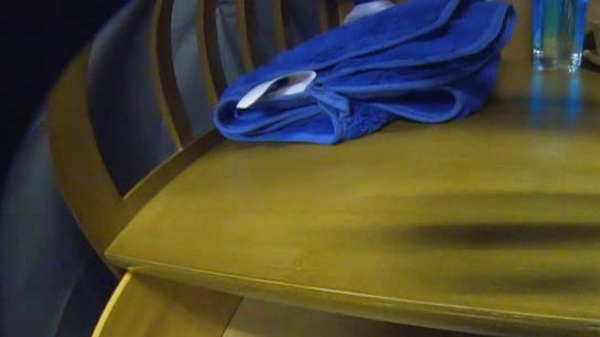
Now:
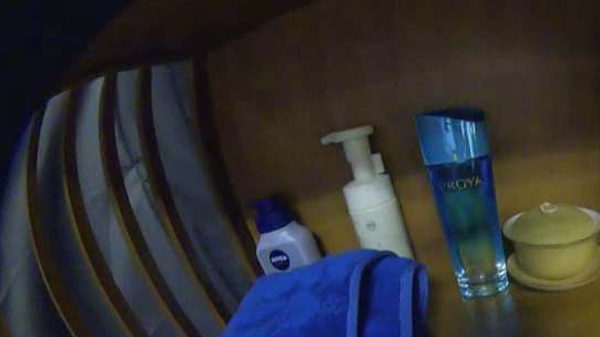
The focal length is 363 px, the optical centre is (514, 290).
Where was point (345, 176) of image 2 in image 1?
out of view
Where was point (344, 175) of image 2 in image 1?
out of view
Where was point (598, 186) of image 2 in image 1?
out of view
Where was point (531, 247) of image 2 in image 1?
out of view
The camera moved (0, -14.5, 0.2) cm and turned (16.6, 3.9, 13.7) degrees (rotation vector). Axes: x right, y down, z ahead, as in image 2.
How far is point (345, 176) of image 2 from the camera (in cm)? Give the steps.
Match in image 1: out of view, so can't triangulate
Estimated depth ≈ 31.3 cm
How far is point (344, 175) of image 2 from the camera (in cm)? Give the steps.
Match in image 1: out of view, so can't triangulate
Estimated depth ≈ 31.3 cm
